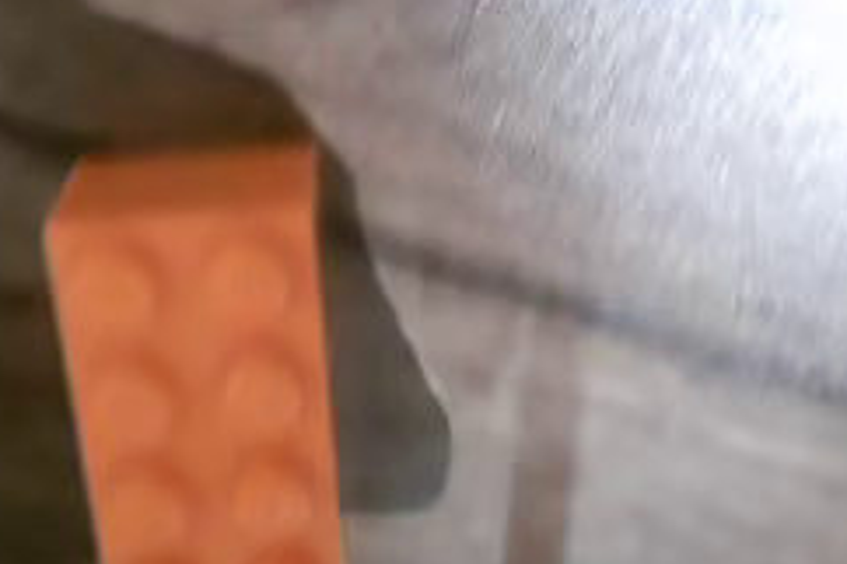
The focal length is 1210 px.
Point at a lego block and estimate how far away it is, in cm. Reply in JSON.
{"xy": [183, 257], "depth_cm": 9.1}
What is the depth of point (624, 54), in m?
0.10
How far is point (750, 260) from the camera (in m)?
0.10
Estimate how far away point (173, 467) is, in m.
0.10
